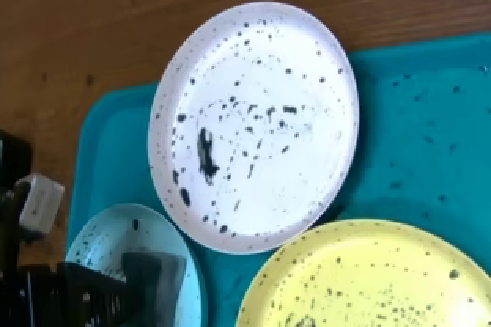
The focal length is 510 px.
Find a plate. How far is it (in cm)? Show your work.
Location: (254, 112)
Edges: (253, 3), (253, 252)
Apparent size = 252 - 3 = 249 px
Real size ~ 18.4 cm
Depth = focal length * real size / apparent size = 510 * 18.4 / 249 = 37.7 cm
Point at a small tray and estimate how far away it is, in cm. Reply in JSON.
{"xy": [460, 172], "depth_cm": 30.5}
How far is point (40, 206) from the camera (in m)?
0.36
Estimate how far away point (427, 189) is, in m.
0.32
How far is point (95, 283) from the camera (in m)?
0.35
